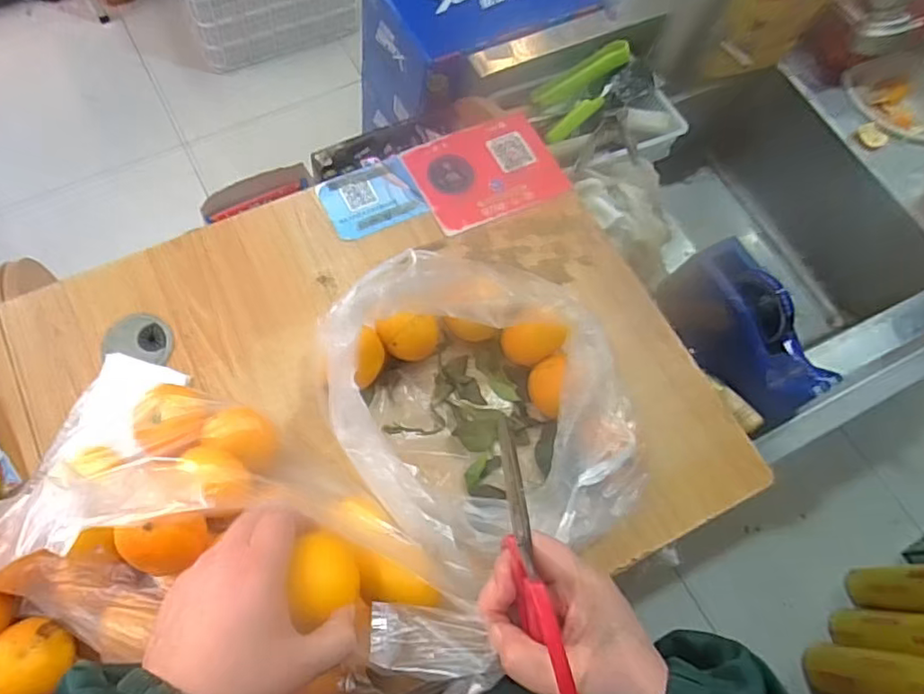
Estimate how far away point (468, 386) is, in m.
0.423
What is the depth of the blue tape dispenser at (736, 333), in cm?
64.7
